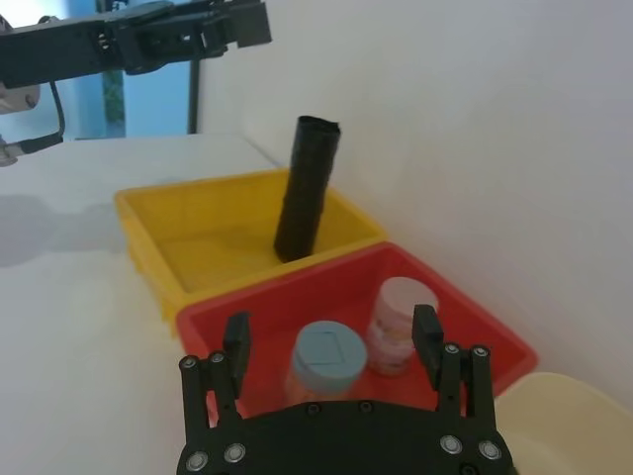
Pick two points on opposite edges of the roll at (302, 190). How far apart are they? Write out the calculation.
True size ≈ 3.9 cm
Edge pixels: (287, 187), (324, 194)
Size in the image = √((324 − 287)² + (194 − 187)²) = 38 px
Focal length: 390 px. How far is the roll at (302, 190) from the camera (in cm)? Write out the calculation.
Distance = focal length × true size ÷ size in the image = 390 × 3.9 ÷ 38 = 40.0 cm
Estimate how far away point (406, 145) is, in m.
0.456
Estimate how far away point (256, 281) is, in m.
0.323
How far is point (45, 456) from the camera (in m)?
0.257
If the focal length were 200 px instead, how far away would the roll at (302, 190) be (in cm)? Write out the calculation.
Distance = focal length × true size ÷ size in the image = 200 × 3.9 ÷ 38 = 20.5 cm
